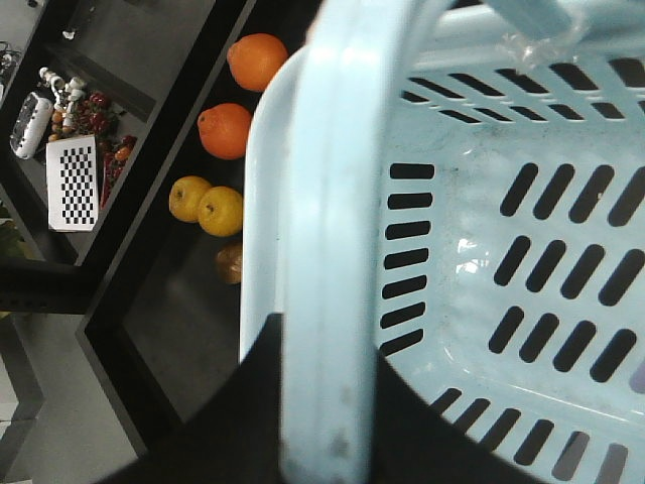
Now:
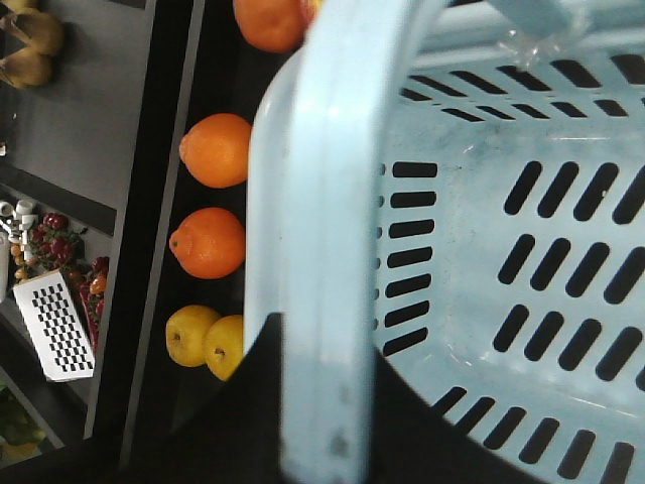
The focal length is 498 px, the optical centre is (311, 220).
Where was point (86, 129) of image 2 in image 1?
[151, 32]
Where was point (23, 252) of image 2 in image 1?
[64, 119]
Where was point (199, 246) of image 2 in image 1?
[219, 127]
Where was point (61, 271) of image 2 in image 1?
[95, 137]
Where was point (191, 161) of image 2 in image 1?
[234, 62]
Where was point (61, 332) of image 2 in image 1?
[77, 188]
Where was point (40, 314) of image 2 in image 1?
[63, 170]
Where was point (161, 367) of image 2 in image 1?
[156, 223]
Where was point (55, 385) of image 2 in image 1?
[55, 234]
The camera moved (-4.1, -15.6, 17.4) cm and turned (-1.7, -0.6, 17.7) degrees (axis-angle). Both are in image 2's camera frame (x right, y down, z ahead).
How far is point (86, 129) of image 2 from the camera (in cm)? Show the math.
In image 1: (151, 32)
Lens distortion: small
With the camera's turn undone = (151, 32) rotated by (1.7, 0.6, -17.7) degrees = (103, 73)
Parallax in y = 73 - 129 = -56 px
Pixels from centre = 73 - 220 = -147 px
Depth = (focal length * move down - pixels from centre * move ahead) / parallax = (498 * (-15.6) - (-147) * 17.4) / (-56) = (-7768.8 - (-2557.8)) / (-56) = -5211 / (-56) = 93.1 cm
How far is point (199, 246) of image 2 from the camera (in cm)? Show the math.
In image 1: (219, 127)
Lens distortion: small
With the camera's turn undone = (219, 127) rotated by (1.7, 0.6, -17.7) degrees = (198, 144)
Parallax in y = 144 - 246 = -102 px
Pixels from centre = 144 - 220 = -76 px
Depth = (focal length * move down - pixels from centre * move ahead) / parallax = (498 * (-15.6) - (-76) * 17.4) / (-102) = (-7768.8 - (-1322.4)) / (-102) = -6446.4 / (-102) = 63.2 cm
